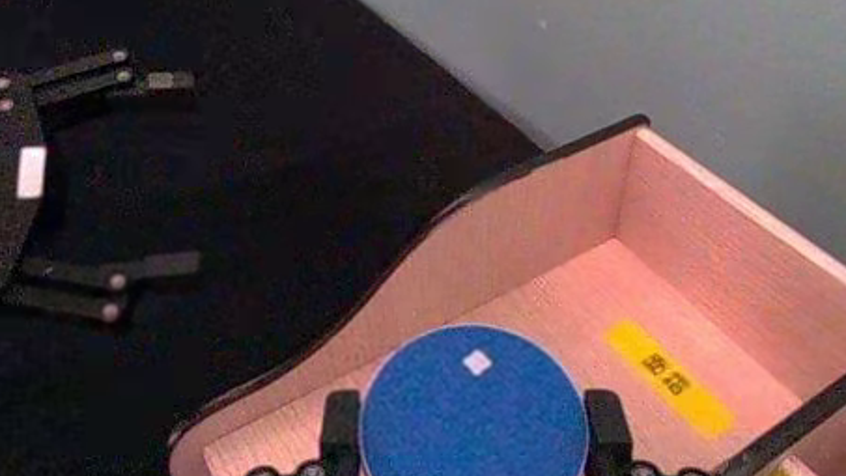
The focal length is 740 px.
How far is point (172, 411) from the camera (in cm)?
33.5
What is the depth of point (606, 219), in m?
0.282
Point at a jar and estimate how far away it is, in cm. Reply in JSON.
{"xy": [475, 435], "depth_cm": 15.2}
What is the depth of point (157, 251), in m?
0.413
